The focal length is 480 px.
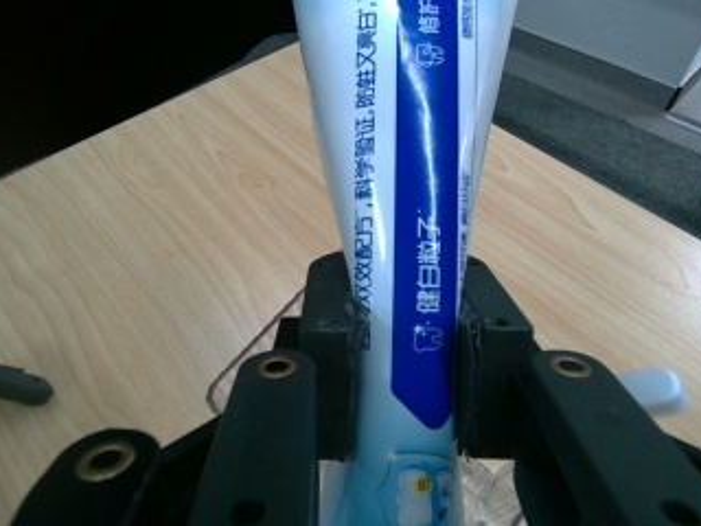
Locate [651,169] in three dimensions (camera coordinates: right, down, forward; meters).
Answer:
(0.793, -0.245, 1.243)

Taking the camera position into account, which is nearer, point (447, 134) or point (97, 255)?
point (447, 134)

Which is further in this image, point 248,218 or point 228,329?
point 248,218

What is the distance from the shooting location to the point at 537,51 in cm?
158.1

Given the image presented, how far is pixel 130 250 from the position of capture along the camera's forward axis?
0.359 metres

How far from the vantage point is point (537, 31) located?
1.558m

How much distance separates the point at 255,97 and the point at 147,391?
1.004ft

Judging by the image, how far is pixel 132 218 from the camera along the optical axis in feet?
1.245

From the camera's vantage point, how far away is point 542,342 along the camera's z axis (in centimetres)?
29.8

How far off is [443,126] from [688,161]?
1.500 metres

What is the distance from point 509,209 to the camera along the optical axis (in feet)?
1.205

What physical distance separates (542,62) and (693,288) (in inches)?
58.37

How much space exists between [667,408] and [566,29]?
155.0 cm

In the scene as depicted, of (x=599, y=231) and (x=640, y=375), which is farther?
(x=599, y=231)

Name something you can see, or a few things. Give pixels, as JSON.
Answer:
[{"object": "tube", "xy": [415, 220]}]

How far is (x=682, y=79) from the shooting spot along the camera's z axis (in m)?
1.323

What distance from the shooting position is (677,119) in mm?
1361

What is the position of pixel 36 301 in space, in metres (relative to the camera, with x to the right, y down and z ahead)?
(-0.222, 0.027, 0.335)
